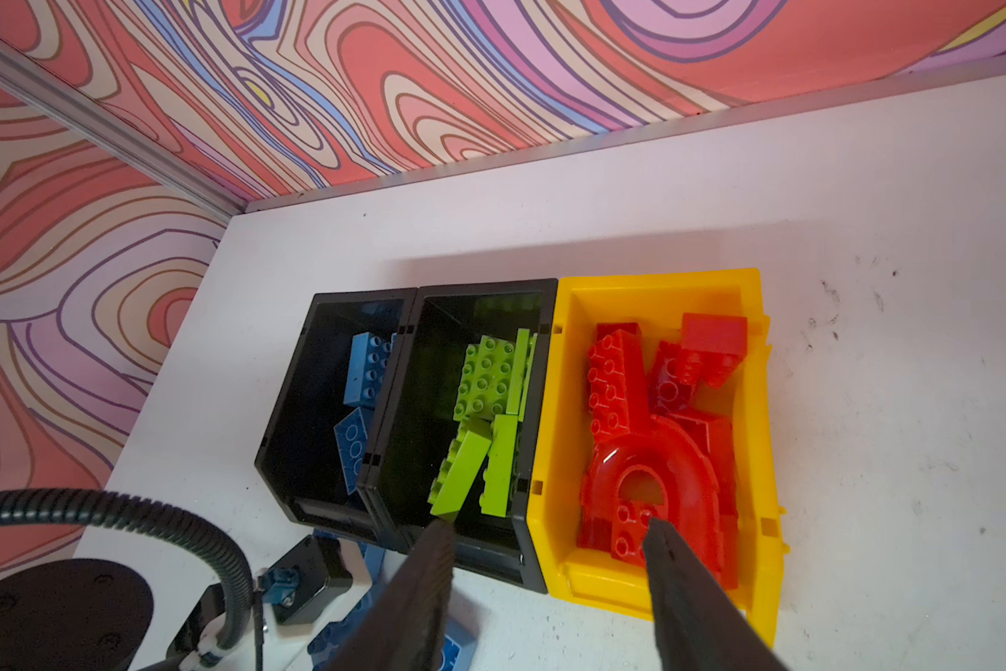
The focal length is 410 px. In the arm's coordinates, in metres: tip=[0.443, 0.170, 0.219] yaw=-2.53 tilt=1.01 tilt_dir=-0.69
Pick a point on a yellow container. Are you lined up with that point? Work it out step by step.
Yellow container: at (588, 579)
Spot straight below the gripper: (664, 540)
Gap right in the image ≈ -0.038 m
Gap up in the image ≈ -0.017 m
Image right, in the arm's axes = (cos(yaw), sin(yaw)) = (cos(-2.53), sin(-2.53)) = (-0.819, -0.574)
Image up, in the arm's axes = (-sin(yaw), cos(yaw)) = (0.574, -0.819)
Move = gap right · image right + gap up · image up = -0.038 · (-0.819, -0.574) + (-0.017) · (0.574, -0.819) = (0.021, 0.036) m
Goal = tip + move = (0.443, 0.170) + (0.021, 0.036) = (0.464, 0.206) m
Distance to move = √(0.021² + 0.036²) = 0.042 m
Lined up (within 0.02 m)? 0.042 ≥ 0.02, so no
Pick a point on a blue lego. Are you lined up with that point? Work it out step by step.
Blue lego: at (371, 350)
Spot straight below the gripper: (664, 540)
Gap right in the image ≈ -0.250 m
Gap up in the image ≈ 0.153 m
Image right, in the arm's axes = (cos(yaw), sin(yaw)) = (cos(-2.53), sin(-2.53)) = (-0.819, -0.574)
Image up, in the arm's axes = (-sin(yaw), cos(yaw)) = (0.574, -0.819)
Move = gap right · image right + gap up · image up = -0.250 · (-0.819, -0.574) + 0.153 · (0.574, -0.819) = (0.293, 0.018) m
Goal = tip + move = (0.443, 0.170) + (0.293, 0.018) = (0.736, 0.188) m
Distance to move = √(0.293² + 0.018²) = 0.294 m
Lined up (within 0.02 m)? 0.294 ≥ 0.02, so no
